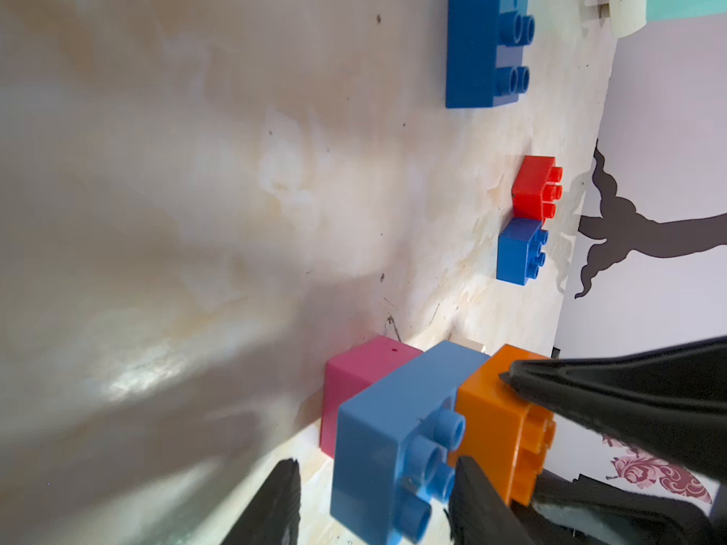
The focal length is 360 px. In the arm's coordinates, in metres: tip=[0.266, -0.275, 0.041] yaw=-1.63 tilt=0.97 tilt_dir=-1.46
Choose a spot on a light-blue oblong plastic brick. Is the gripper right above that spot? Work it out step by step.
Light-blue oblong plastic brick: pixel (383, 442)
Where the gripper would land: (372, 481)
Gap right in the image ≈ -0.003 m
Gap up in the image ≈ 0.017 m
Image right, in the arm's axes = (cos(yaw), sin(yaw)) = (cos(-1.63), sin(-1.63)) = (-0.059, -0.998)
Image up, in the arm's axes = (-sin(yaw), cos(yaw)) = (0.998, -0.059)
Move = gap right × image right + gap up × image up = -0.003 × (-0.059, -0.998) + 0.017 × (0.998, -0.059) = (0.017, 0.002) m
Target = tip + move = (0.266, -0.275) + (0.017, 0.002) = (0.283, -0.273) m
Length of the move = √(0.017² + 0.002²) = 0.017 m
Lined up (within 0.02 m)? 0.017 < 0.02, so yes
